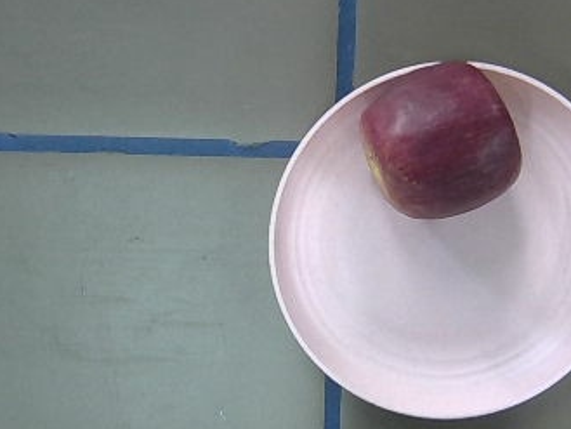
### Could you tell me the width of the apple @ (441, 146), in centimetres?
7.0

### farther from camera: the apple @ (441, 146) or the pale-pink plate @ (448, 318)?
pale-pink plate

